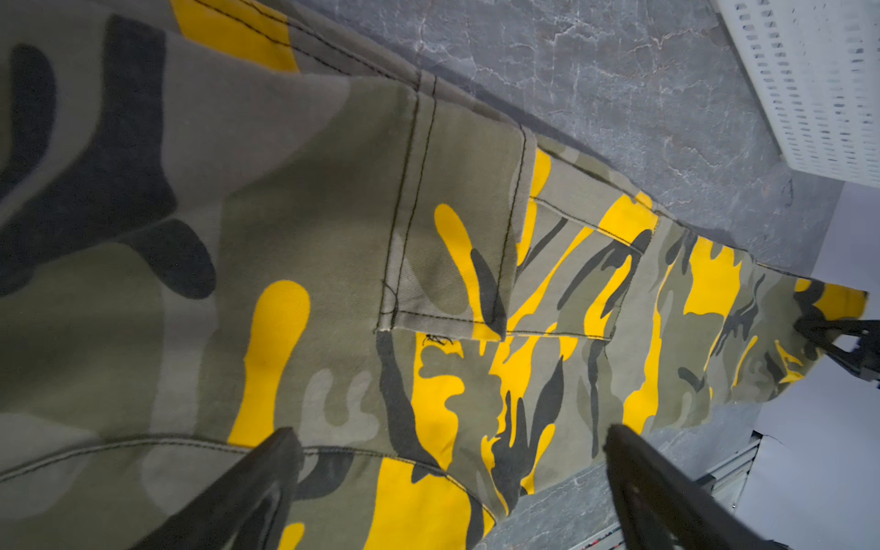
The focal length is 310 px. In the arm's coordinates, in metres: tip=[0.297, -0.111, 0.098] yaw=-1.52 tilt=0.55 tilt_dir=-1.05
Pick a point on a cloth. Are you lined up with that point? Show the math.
Cloth: pixel (294, 241)
Spot straight below the gripper: (380, 361)
Offset right in the image ≈ -0.030 m
Offset up in the image ≈ 0.054 m
Image right, in the arm's axes = (cos(yaw), sin(yaw)) = (cos(-1.52), sin(-1.52)) = (0.051, -0.999)
Image up, in the arm's axes = (-sin(yaw), cos(yaw)) = (0.999, 0.051)
Move = offset right × image right + offset up × image up = -0.030 × (0.051, -0.999) + 0.054 × (0.999, 0.051) = (0.052, 0.033) m
Target = tip + move = (0.297, -0.111) + (0.052, 0.033) = (0.349, -0.078) m
Distance to move = √(0.052² + 0.033²) = 0.062 m
Lined up (within 0.02 m)? 0.062 ≥ 0.02, so no
